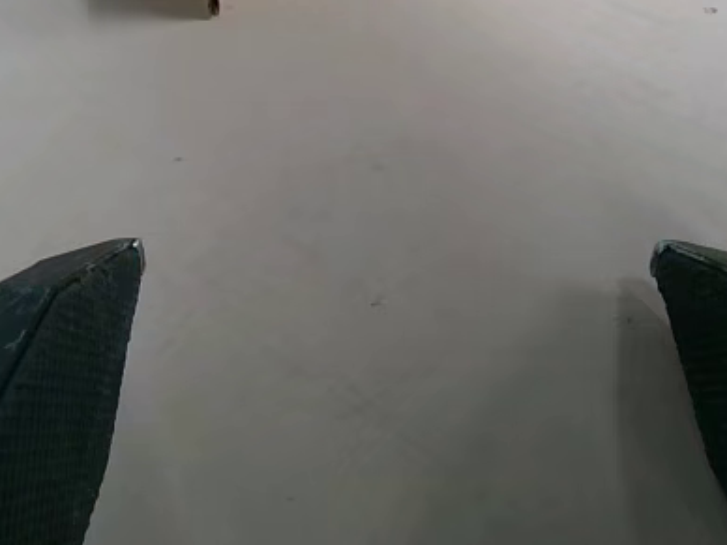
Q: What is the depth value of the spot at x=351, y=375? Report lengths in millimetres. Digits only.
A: 102
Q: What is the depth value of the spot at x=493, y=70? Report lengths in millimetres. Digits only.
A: 144
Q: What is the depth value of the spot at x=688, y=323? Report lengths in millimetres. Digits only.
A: 94
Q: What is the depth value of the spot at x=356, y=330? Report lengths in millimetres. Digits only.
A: 107
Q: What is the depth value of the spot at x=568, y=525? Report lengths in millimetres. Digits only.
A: 88
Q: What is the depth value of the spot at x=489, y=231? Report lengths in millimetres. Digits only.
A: 117
